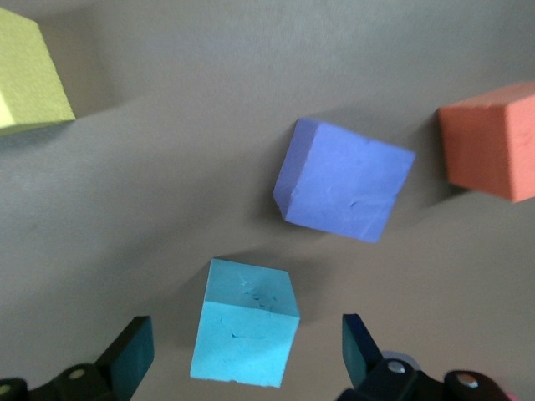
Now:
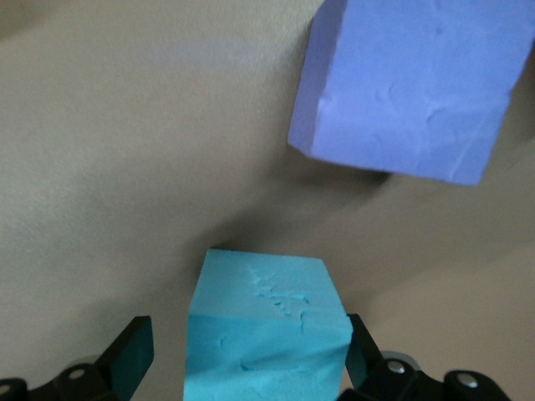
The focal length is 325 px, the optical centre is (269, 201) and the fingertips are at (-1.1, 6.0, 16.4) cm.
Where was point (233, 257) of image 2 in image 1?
[229, 266]
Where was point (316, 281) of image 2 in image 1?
[282, 286]
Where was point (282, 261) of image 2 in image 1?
[262, 271]
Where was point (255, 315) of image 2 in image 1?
[242, 305]
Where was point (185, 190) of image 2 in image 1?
[200, 218]
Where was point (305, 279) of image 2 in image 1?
[275, 285]
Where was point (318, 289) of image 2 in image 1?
[283, 292]
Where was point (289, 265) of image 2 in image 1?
[266, 274]
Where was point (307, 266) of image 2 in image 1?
[277, 276]
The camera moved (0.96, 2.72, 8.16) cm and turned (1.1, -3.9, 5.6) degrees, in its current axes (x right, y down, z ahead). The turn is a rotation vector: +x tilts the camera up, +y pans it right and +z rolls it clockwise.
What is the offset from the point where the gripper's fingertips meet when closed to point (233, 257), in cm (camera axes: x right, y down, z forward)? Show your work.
Same point in image 1: (229, 266)
Lens distortion: small
With the camera's turn undone = (229, 266) rotated by (-1.1, 3.9, -5.6) degrees = (258, 275)
Disparity in x = 258 − 233 = 25 px
Pixels from centre = 258 − 269 = -11 px
Depth = (focal length × move right − pixels from centre × move ahead) / disparity = (325 × 0.96 − (-11) × 8.16) / 25 = (312 − (-89.76)) / 25 = 401.76 / 25 = 16.1 cm
Right of the camera = (x − centre x) × depth / focal length = (233 − 269) × 16.1 / 325 = -1.8 cm
Down from the camera = (y − centre y) × depth / focal length = (257 − 201) × 16.1 / 325 = 2.8 cm
From the fingertips = (right, down, depth) − fingertips = (-1.8, 2.8, 16.1) − (-1.1, 6.0, 16.4) = (-0.7, -3.2, -0.3) cm
If I closed now, would that point be between the fingertips? no
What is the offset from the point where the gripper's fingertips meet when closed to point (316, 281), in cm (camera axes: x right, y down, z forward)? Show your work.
Same point in image 1: (282, 286)
Lens distortion: small
With the camera's turn undone = (282, 286) rotated by (-1.1, 3.9, -5.6) degrees = (313, 290)
Disparity in y = 290 − 281 = 9 px, too small to triangulate
Depth by eye ≈ 15.1 cm
Right of the camera = (x − centre x) × depth / focal length = (316 − 269) × 15.1 / 325 = 2.2 cm
Down from the camera = (y − centre y) × depth / focal length = (281 − 201) × 15.1 / 325 = 3.7 cm
From the fingertips = (right, down, depth) − fingertips = (2.2, 3.7, 15.1) − (-1.1, 6.0, 16.4) = (3.3, -2.3, -1.3) cm
If I closed now, would that point be between the fingertips? no
